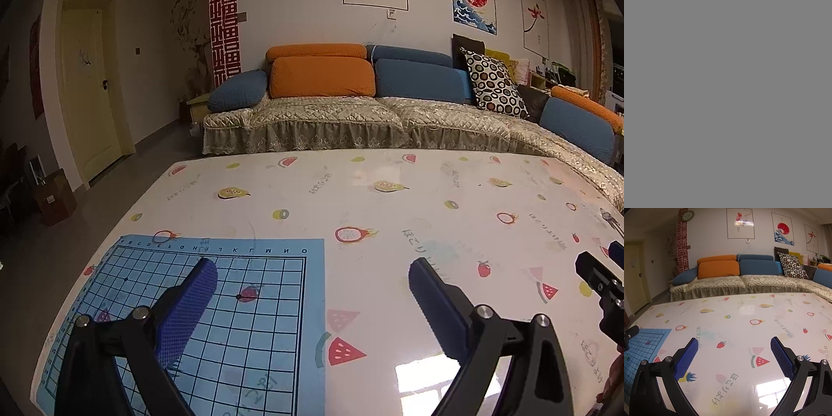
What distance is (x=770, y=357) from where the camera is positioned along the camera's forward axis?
7.94 inches

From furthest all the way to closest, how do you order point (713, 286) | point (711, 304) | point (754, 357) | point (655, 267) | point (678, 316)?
point (655, 267) → point (713, 286) → point (711, 304) → point (678, 316) → point (754, 357)

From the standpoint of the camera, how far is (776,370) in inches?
6.63

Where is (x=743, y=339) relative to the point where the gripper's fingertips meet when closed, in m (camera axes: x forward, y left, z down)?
(0.143, -0.034, 0.041)

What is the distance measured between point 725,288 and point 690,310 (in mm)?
709

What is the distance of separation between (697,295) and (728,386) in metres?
1.12

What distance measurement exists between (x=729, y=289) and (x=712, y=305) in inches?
26.43

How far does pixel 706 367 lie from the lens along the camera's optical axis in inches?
7.77

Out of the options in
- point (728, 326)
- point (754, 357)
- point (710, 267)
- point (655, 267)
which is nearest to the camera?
point (754, 357)

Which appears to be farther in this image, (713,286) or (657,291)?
(657,291)

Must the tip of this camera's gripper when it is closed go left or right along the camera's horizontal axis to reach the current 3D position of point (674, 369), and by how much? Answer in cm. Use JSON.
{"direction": "left", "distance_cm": 5.3}

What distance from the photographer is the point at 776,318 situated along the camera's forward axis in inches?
13.60

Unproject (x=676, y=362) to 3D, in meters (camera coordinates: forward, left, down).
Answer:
(0.067, 0.044, 0.043)

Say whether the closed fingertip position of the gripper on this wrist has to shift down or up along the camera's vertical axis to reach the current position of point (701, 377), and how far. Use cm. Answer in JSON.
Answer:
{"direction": "down", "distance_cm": 10.4}

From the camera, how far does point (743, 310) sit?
424 mm

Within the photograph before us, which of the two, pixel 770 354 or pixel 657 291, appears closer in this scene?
pixel 770 354

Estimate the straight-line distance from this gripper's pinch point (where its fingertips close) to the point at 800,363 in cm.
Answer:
8.8

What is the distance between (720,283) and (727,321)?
2.805 feet

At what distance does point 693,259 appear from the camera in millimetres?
1812

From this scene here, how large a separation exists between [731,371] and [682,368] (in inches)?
5.79

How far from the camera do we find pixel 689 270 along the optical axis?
61.53 inches

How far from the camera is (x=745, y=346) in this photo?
0.25 metres

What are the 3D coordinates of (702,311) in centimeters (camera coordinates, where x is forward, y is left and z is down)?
(44.3, 11.6, 0.0)

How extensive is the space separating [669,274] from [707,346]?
12.105ft

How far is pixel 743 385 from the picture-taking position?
6.02 inches

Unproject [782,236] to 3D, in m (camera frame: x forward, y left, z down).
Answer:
(1.517, -1.238, -1.773)

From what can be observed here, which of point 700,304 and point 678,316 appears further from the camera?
point 700,304
